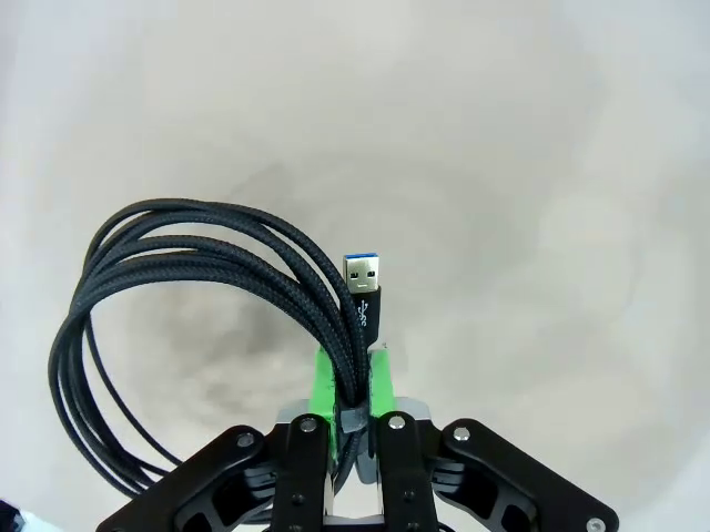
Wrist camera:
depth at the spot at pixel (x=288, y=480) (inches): 3
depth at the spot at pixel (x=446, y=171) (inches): 7
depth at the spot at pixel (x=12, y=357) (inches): 8
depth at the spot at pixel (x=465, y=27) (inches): 7
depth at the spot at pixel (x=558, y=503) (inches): 3
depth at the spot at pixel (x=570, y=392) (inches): 9
